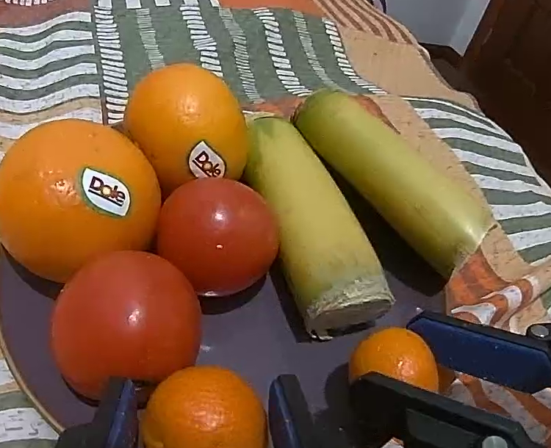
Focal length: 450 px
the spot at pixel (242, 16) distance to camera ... 35.4 cm
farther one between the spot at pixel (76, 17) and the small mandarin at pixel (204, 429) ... The spot at pixel (76, 17)
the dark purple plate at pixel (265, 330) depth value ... 17.7 cm
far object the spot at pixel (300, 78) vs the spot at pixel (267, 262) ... The spot at pixel (300, 78)
